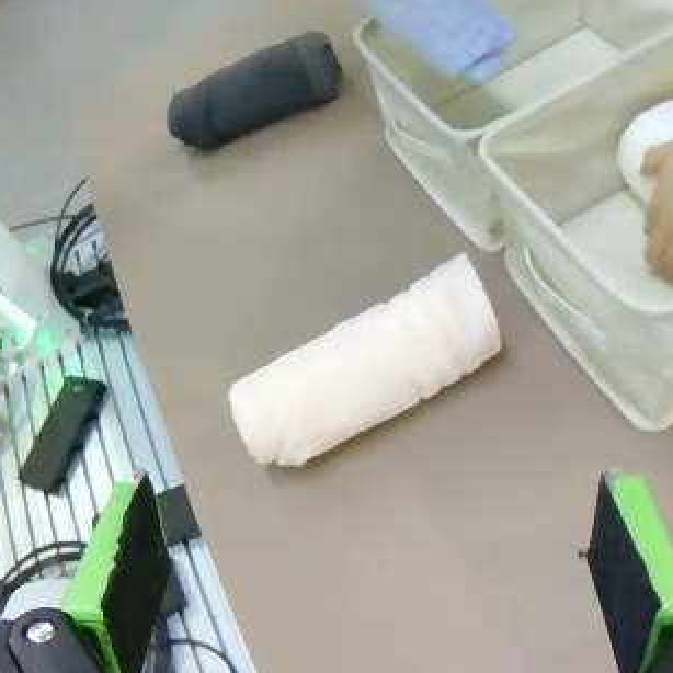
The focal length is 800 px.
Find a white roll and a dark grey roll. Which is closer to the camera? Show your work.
White roll: at (391, 358), depth ≈ 59.1 cm
Dark grey roll: at (283, 80), depth ≈ 87.5 cm
Depths: 59.1 < 87.5
Closer to the camera: white roll
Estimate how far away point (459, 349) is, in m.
0.599
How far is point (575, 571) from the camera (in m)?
0.514
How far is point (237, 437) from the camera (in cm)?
66.8
